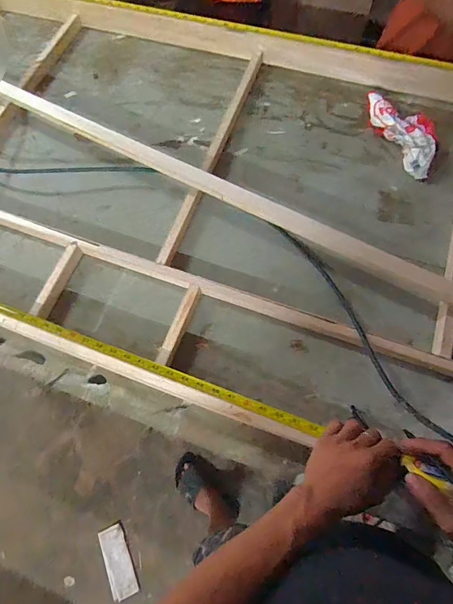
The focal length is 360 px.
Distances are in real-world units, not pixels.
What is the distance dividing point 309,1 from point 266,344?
195.6 centimetres

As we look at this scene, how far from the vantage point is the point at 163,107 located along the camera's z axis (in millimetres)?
815

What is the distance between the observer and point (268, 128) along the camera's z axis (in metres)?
0.807

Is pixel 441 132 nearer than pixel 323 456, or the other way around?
pixel 323 456

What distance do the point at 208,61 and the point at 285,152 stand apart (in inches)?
12.63

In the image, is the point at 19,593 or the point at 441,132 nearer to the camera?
the point at 441,132

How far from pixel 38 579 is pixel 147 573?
14.70 inches

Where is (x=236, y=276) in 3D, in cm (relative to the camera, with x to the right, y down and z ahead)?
(2.0, -4.9, 68.8)

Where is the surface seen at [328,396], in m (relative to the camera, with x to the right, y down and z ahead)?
(0.166, 0.154, 0.595)

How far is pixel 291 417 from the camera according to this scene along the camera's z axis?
527mm

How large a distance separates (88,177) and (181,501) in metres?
1.070

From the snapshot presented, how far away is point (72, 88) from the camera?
0.864m

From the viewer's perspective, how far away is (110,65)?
34.95 inches

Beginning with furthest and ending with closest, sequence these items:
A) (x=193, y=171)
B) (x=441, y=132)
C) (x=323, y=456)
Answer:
(x=441, y=132)
(x=193, y=171)
(x=323, y=456)

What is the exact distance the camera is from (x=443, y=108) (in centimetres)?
78.2

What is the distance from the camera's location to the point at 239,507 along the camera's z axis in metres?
1.250

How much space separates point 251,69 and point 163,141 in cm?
25.9

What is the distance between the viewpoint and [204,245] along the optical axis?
704 mm

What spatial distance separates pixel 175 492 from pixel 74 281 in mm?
917

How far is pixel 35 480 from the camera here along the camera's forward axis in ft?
4.348

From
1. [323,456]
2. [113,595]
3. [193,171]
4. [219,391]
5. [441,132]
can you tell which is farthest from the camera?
[113,595]

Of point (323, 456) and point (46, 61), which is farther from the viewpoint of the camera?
point (46, 61)

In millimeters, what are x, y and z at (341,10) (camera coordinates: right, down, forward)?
(549, -1388, 1736)
